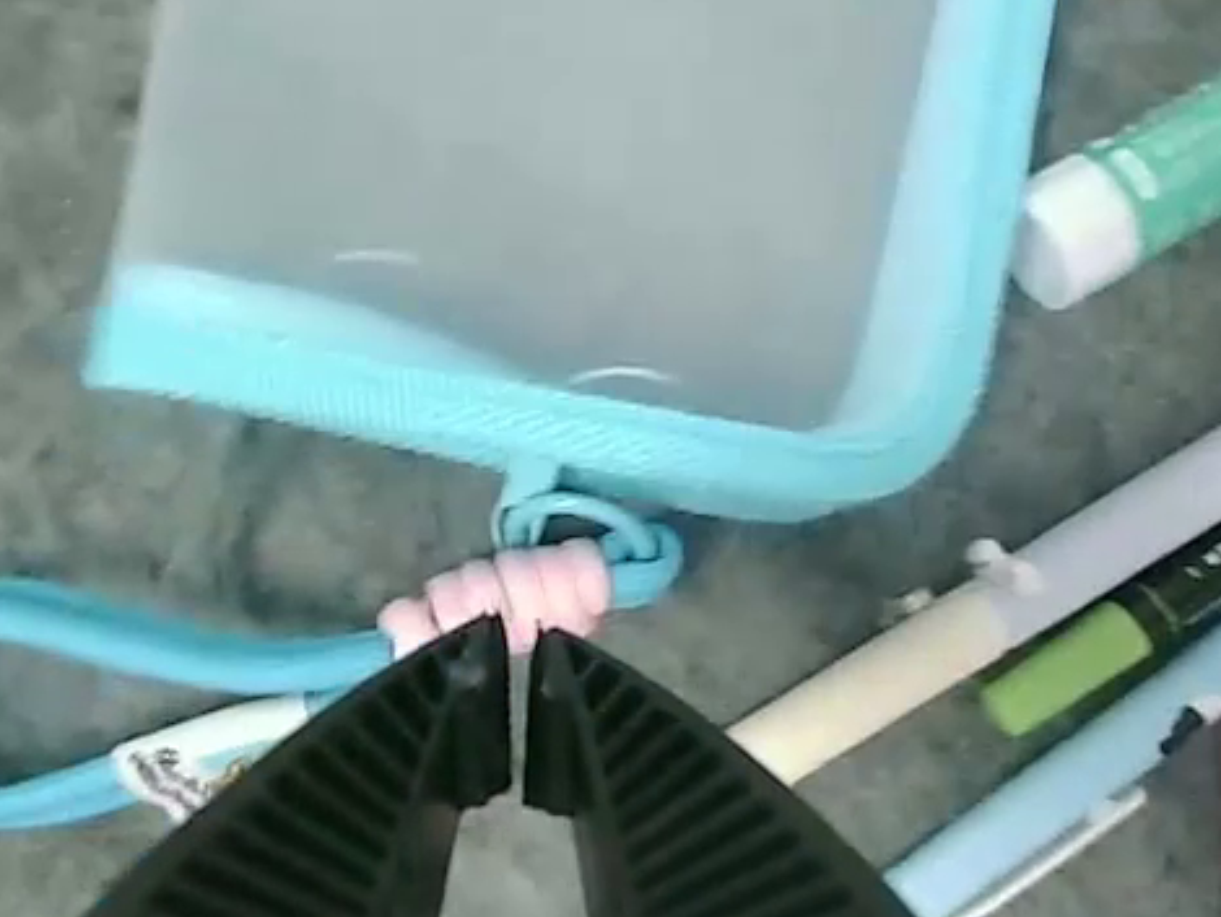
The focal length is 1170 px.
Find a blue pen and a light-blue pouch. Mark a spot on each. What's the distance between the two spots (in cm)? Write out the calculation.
Blue pen: pixel (1131, 759), depth ≈ 18.3 cm
Light-blue pouch: pixel (562, 138), depth ≈ 18.4 cm
Gap in the image plane ≈ 13.1 cm
Depth gap = 18.4 - 18.3 = 0.1 cm
Straight-line distance = √(gap in the image plane² + depth gap²) = √(13.1² + 0.1²) = 13.1 cm
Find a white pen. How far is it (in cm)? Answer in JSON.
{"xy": [1053, 603], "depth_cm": 18.2}
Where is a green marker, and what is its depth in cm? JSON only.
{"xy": [1209, 603], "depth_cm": 18.2}
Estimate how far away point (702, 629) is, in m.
0.187
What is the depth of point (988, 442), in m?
0.188
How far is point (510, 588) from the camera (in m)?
0.171
